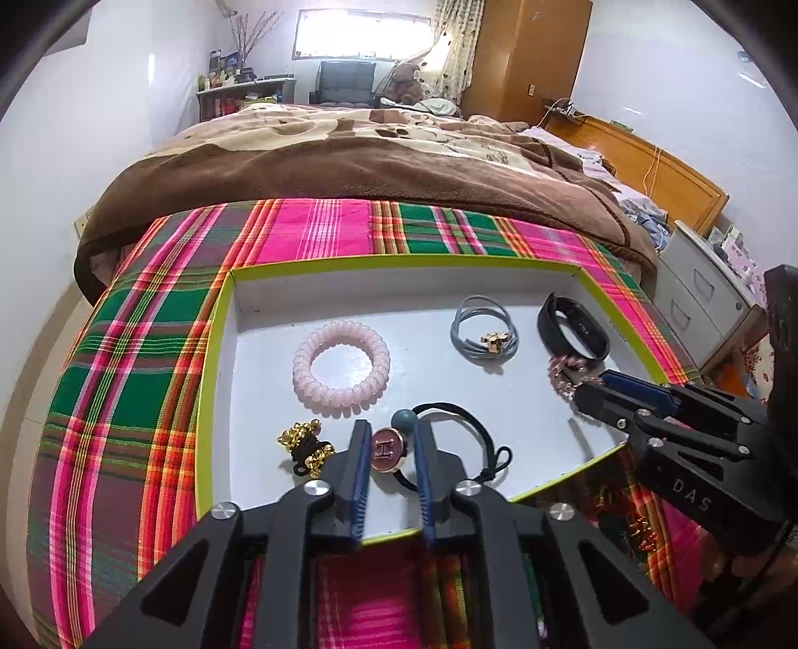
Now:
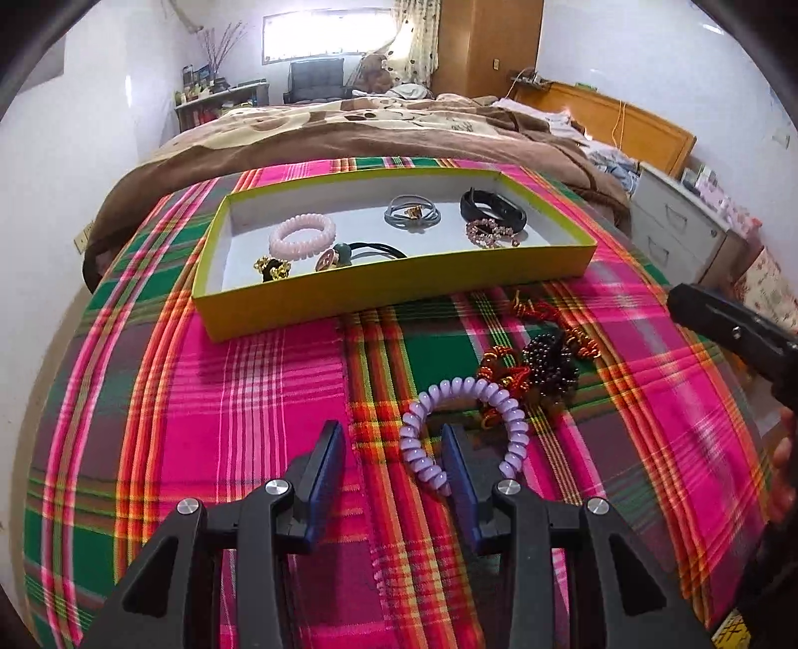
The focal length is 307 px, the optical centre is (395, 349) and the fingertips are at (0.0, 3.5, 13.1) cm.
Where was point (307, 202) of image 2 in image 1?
[346, 293]
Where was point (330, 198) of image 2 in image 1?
[379, 291]
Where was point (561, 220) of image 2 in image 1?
[637, 346]
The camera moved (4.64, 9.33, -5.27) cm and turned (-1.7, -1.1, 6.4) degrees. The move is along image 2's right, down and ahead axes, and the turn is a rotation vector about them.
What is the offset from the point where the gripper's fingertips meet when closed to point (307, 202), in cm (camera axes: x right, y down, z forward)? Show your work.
Same point in image 1: (346, 293)
Lens distortion: too large to triangulate
Depth ≈ 24.5 cm
Right of the camera ≈ -7.9 cm
Down from the camera ≈ -13.2 cm
From the fingertips = (right, down, depth) − fingertips = (-7.9, -13.2, 24.5) − (0.0, 3.5, 13.1) = (-7.9, -16.7, 11.4) cm
Between the fingers? no
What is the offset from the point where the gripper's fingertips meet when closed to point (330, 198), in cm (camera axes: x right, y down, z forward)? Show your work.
Same point in image 1: (379, 291)
Lens distortion: too large to triangulate
Depth ≈ 25.0 cm
Right of the camera ≈ -5.9 cm
Down from the camera ≈ -13.7 cm
From the fingertips = (right, down, depth) − fingertips = (-5.9, -13.7, 25.0) − (0.0, 3.5, 13.1) = (-5.9, -17.2, 11.9) cm
Between the fingers? no
